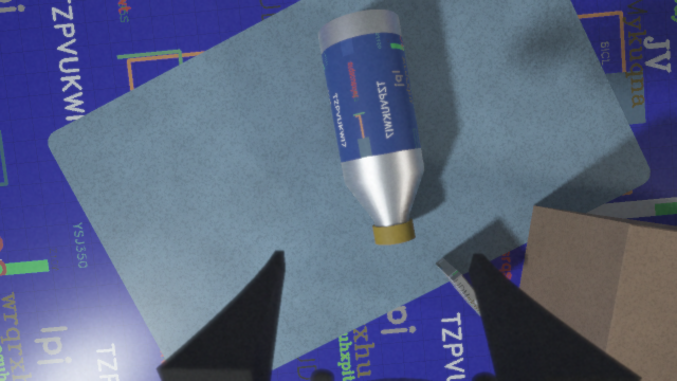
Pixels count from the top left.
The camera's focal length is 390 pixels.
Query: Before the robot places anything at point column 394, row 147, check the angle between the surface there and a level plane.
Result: 13°
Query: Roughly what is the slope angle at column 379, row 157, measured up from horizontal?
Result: 8°
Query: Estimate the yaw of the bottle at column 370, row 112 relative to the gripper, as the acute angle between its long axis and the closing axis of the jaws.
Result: 79°
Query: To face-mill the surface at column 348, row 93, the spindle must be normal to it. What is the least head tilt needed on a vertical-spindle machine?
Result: 34°
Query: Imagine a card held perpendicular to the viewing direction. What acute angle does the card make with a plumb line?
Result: 87°
